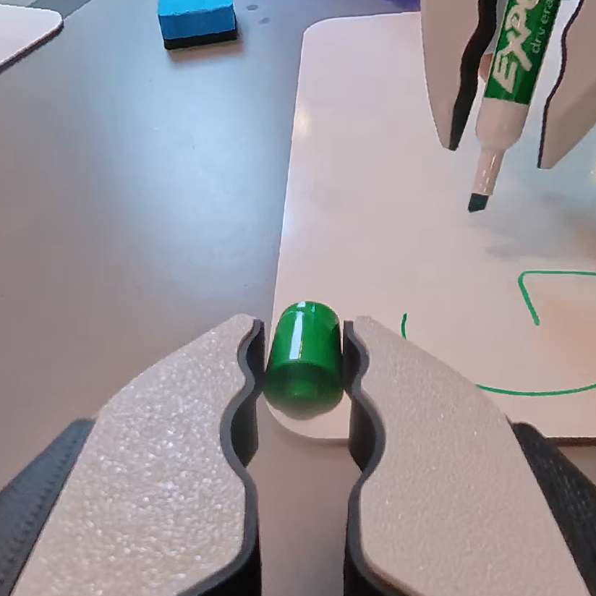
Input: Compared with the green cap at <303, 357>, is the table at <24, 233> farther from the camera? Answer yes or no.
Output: yes
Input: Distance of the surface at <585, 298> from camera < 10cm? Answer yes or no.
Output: no
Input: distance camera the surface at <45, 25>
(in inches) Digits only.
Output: 17.5
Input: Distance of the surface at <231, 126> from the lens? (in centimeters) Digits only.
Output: 32.9
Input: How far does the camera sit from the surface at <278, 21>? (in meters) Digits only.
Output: 0.423
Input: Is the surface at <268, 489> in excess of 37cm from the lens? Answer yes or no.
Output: no
